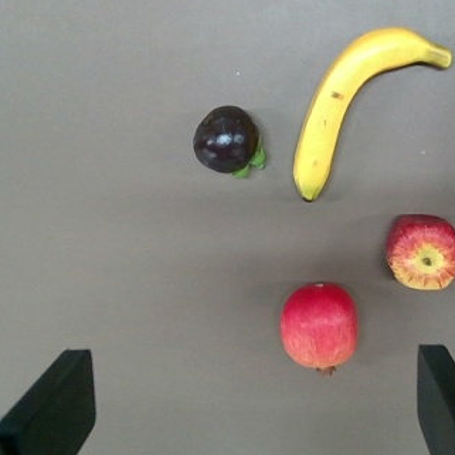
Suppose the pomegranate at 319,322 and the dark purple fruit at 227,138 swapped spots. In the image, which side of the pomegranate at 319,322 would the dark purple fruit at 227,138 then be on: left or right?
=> right
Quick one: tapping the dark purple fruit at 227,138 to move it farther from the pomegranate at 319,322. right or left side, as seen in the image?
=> right
